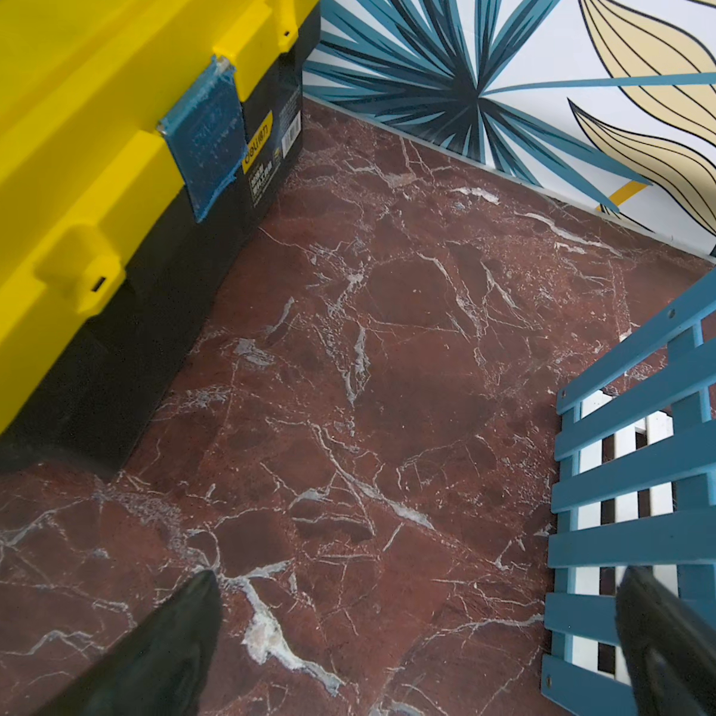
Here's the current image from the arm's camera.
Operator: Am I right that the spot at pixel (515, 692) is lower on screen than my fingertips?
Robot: Yes.
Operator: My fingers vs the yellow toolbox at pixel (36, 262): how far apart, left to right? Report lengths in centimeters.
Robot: 14.4 cm to the left.
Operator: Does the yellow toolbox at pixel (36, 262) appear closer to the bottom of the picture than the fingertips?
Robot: No.
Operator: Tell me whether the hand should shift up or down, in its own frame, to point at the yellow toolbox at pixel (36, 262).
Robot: Up.
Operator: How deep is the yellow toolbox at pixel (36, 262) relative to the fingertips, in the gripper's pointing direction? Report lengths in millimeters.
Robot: About 87 mm.
